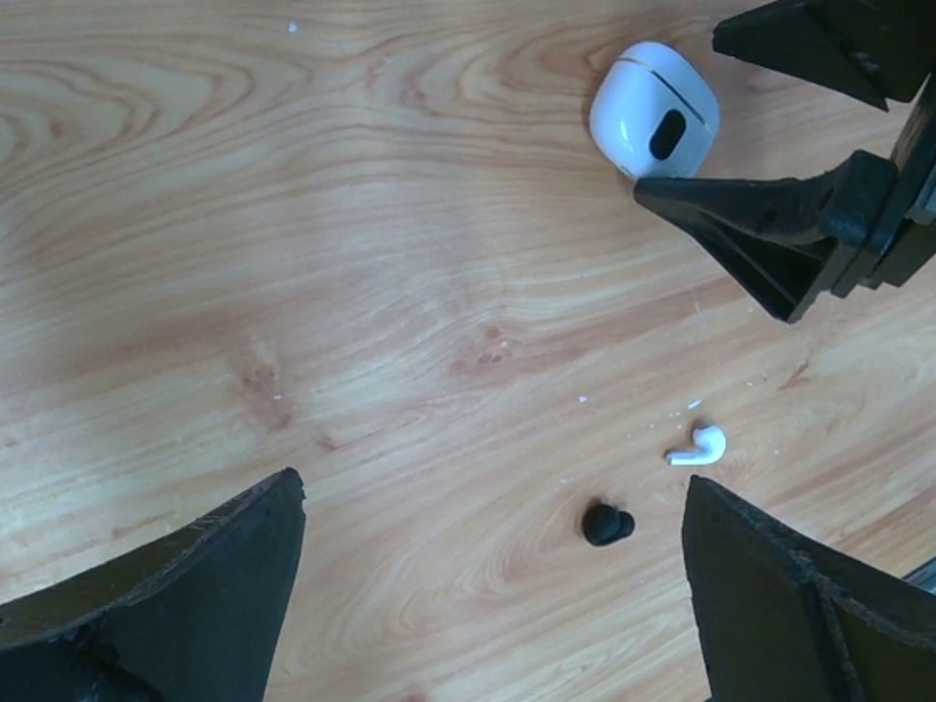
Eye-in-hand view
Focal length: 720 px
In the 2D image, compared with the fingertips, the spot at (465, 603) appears lower.
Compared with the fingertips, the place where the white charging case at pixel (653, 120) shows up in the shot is higher.
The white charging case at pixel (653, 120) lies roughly 181 millimeters from the fingertips.
